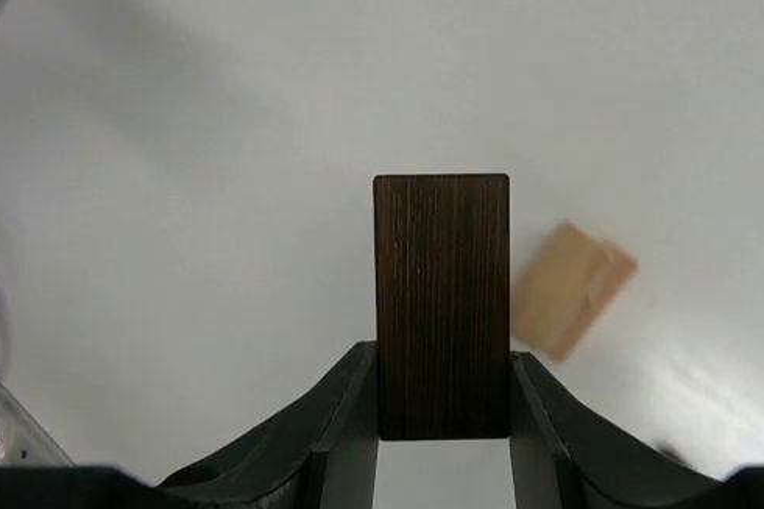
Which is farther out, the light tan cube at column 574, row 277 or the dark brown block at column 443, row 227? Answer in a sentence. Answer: From the camera's viewpoint, the farther of the light tan cube at column 574, row 277 and the dark brown block at column 443, row 227 is the light tan cube.
